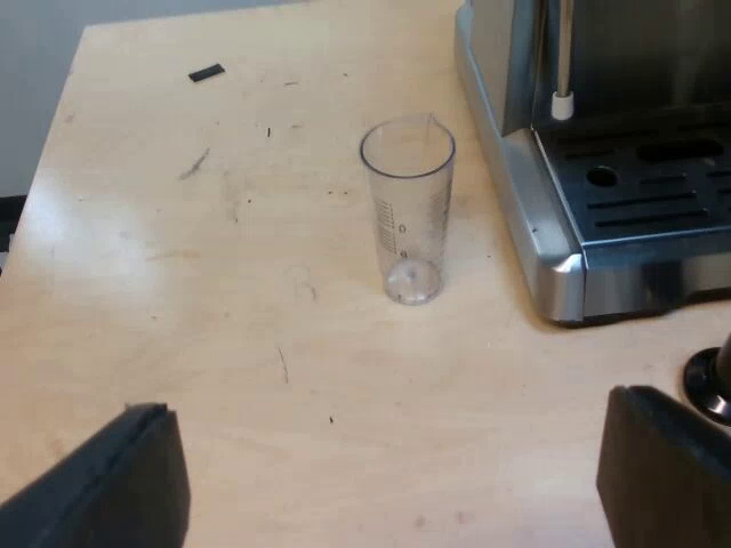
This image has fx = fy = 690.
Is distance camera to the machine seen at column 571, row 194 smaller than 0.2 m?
no
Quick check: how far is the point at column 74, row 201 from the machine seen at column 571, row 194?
roughly 0.370 m
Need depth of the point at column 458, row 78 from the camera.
roughly 0.609 m
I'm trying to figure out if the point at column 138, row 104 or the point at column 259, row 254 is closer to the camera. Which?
the point at column 259, row 254
